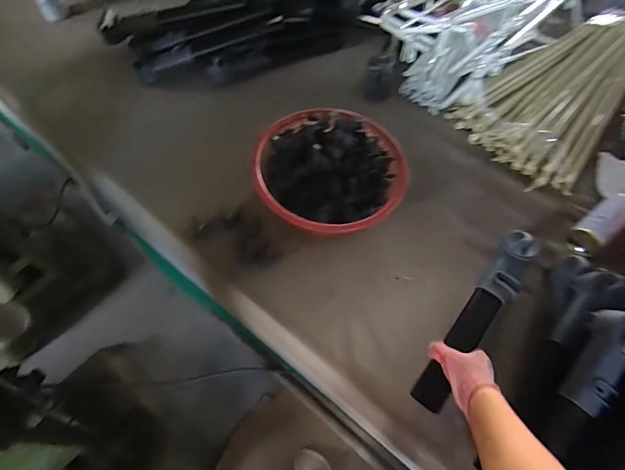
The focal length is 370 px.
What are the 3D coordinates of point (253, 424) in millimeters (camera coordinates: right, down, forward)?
(-195, 623, 1233)

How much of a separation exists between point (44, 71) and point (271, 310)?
37.91 inches

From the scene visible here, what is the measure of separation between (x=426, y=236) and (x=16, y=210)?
1635 mm

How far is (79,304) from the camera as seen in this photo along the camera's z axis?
4.546 feet

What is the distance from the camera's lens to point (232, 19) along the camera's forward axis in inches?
37.29

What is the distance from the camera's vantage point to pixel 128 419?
1.02 m

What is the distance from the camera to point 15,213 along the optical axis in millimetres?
1521

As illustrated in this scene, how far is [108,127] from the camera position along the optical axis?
0.95 m

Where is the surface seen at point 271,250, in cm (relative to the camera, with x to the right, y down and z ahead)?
(-7.8, 2.9, 71.8)

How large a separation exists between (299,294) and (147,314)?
1062 millimetres

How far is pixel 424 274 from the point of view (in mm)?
772

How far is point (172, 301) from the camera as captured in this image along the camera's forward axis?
5.085ft

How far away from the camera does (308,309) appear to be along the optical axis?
676 millimetres

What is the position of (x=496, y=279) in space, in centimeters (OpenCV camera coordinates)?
(33.6, 8.1, 68.2)

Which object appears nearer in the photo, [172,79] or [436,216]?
[436,216]

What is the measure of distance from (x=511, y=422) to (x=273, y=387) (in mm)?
1001

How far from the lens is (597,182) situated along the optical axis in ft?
2.98

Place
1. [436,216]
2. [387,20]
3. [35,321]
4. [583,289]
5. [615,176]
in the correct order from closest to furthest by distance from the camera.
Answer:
[583,289] → [436,216] → [615,176] → [387,20] → [35,321]

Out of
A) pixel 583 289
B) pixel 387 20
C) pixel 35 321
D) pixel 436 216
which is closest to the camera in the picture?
pixel 583 289

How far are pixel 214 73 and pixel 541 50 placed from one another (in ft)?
2.92

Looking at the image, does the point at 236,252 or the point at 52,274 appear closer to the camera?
the point at 236,252

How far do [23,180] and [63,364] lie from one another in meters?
0.81
